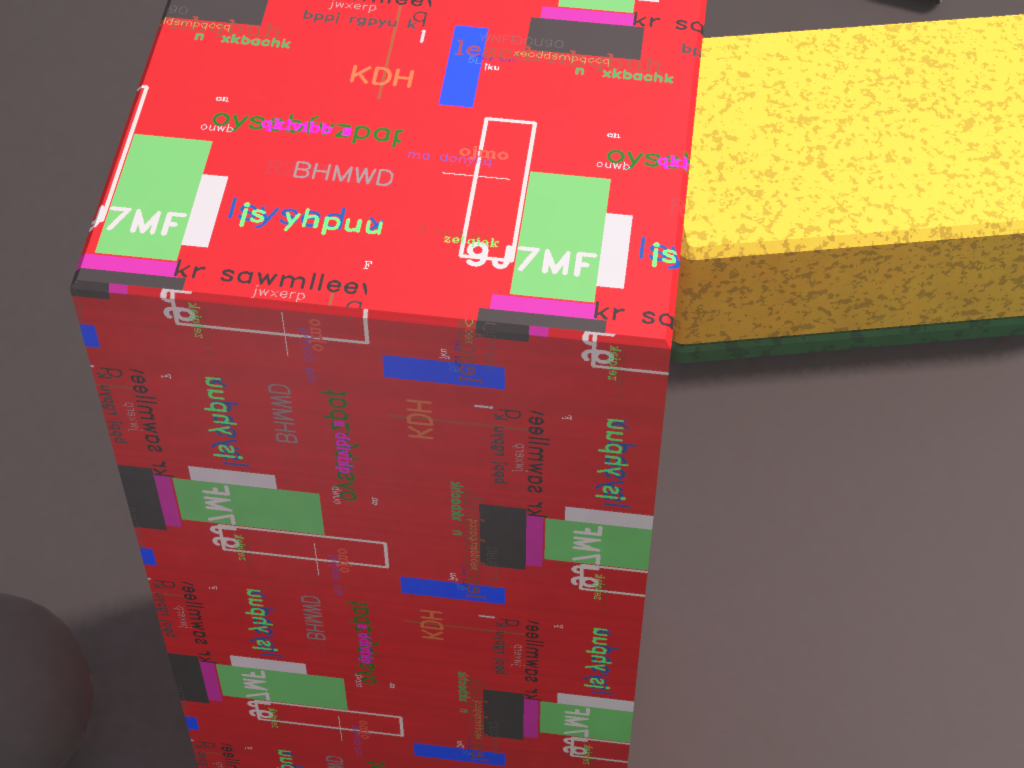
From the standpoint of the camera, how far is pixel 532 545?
0.285 metres

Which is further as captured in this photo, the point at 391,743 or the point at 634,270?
the point at 391,743

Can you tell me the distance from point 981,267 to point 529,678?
0.181 metres

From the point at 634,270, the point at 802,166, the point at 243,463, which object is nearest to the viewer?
the point at 634,270

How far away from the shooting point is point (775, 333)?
18.02 inches

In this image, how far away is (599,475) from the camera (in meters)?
0.269

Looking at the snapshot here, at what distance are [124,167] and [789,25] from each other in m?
0.304

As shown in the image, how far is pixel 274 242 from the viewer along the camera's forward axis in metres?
0.255

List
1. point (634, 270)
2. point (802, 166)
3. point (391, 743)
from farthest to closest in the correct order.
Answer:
point (802, 166)
point (391, 743)
point (634, 270)

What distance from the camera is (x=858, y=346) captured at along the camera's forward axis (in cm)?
46.5

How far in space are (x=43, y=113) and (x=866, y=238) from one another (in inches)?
8.40

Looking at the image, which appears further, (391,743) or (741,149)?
(741,149)

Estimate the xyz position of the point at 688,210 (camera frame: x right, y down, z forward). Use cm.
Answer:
(3.9, -3.8, 44.0)

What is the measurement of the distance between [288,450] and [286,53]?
0.178 ft

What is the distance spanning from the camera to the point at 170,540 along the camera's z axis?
29.6 cm

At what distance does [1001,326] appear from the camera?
1.525ft

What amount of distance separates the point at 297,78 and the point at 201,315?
0.040 m

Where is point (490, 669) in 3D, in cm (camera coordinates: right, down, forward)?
(-0.3, 4.5, 31.5)

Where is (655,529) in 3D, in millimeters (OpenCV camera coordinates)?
(31, 32, 436)

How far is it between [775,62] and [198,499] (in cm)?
22.9

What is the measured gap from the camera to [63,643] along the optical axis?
1.259ft

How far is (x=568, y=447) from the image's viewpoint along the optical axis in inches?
10.43
